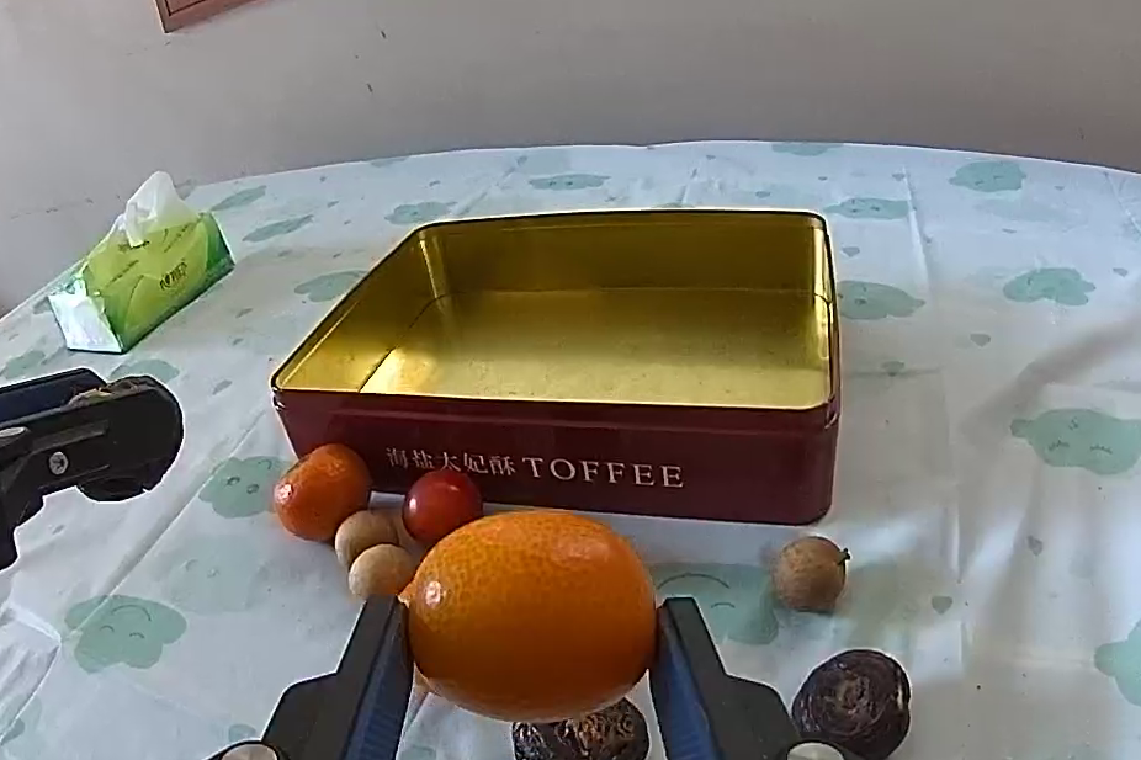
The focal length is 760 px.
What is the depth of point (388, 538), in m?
0.287
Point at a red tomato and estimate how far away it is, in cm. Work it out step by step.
Pixel: (442, 504)
Endpoints: (405, 523), (473, 482)
Size in pixels = sqrt((473 - 405)^2 + (523 - 482)^2) = 79 px
Actual size ≈ 3.1 cm
Depth = focal length * actual size / size in pixels = 760 * 3.1 / 79 = 29.8 cm
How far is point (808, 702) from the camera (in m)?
0.196
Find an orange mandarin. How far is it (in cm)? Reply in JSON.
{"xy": [531, 631], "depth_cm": 11.2}
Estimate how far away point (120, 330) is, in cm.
51.2
